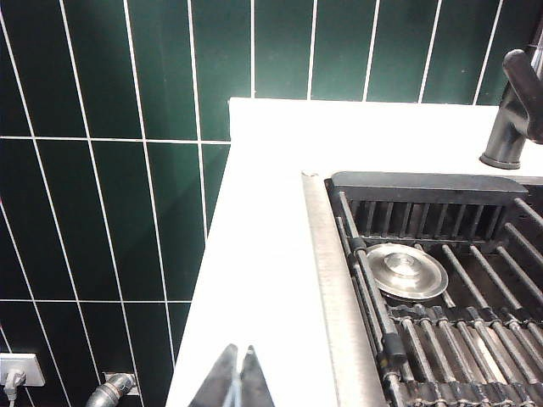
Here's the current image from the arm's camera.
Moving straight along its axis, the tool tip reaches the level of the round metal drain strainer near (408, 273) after 0.234 meters.
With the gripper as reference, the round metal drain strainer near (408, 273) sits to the right.
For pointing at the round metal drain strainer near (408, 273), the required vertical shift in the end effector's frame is down.
